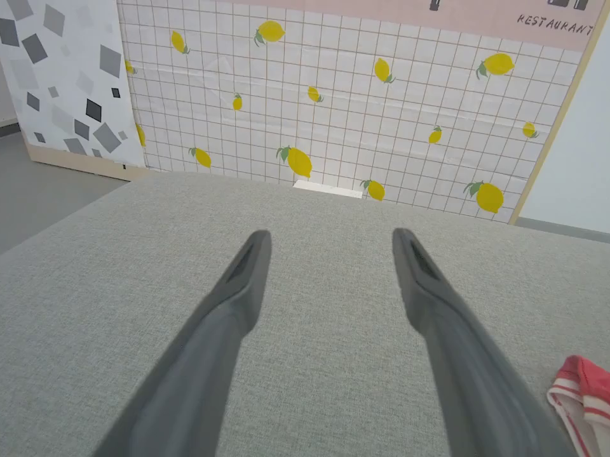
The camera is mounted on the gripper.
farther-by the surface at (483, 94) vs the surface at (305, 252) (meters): 0.422
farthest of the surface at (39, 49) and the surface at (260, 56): surface at (39, 49)
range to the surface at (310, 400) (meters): 0.209
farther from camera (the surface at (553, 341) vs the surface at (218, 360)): surface at (553, 341)
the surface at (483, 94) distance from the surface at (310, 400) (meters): 0.850
